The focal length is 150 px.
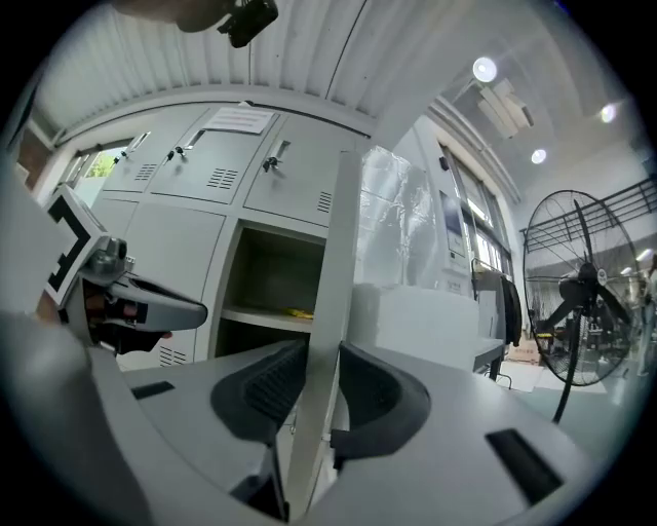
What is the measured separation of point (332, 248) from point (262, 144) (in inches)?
18.37

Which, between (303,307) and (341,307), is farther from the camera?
(303,307)

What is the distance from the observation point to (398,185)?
1.700ft

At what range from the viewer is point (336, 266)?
114 millimetres

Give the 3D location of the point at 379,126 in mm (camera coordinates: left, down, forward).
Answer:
(-488, -1250, 1080)

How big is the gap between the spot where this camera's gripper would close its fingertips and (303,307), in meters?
0.624

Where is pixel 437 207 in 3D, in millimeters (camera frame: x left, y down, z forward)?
(-1053, -544, 1212)

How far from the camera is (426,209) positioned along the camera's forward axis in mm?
607

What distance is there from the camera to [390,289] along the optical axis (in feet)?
1.057

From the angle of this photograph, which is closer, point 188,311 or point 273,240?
point 188,311

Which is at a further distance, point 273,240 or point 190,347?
point 273,240

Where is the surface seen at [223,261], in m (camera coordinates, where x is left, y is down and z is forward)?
(0.215, -0.008, 0.292)

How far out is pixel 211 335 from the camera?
265 mm

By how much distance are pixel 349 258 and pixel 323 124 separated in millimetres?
609

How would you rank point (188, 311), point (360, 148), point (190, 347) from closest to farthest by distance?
1. point (188, 311)
2. point (190, 347)
3. point (360, 148)

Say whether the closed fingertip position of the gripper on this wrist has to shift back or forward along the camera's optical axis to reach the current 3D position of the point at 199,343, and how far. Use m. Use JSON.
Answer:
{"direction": "forward", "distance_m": 0.139}

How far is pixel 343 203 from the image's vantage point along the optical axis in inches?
4.78

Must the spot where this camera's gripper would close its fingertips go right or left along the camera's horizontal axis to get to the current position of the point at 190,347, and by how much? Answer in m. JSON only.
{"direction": "left", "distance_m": 0.274}

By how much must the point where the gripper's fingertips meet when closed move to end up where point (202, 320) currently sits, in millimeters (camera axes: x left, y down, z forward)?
(135, 11, 39)

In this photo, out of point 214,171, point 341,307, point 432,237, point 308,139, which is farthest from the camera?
point 432,237

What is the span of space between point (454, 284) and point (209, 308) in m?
1.555

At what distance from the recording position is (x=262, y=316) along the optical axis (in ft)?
1.164

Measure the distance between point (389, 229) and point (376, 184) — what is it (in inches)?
6.14

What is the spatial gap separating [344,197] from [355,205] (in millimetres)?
12

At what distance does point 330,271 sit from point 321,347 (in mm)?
56

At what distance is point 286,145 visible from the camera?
1.278ft

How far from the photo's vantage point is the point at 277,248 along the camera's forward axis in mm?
545
